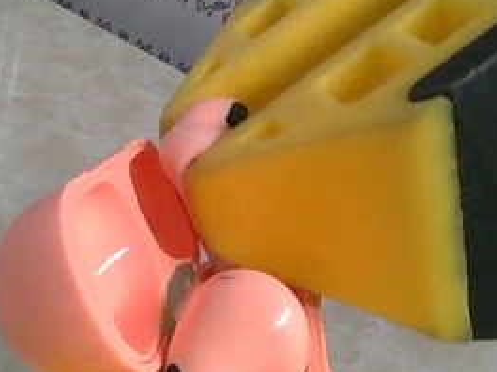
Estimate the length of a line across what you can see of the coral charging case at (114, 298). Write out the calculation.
Real size ≈ 2.1 cm
Edges: (50, 194), (158, 371)
Apparent size = √((158 - 50)² + (371 - 194)²) = 207 px
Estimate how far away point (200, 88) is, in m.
0.120
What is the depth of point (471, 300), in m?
0.095
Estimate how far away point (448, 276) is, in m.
0.092
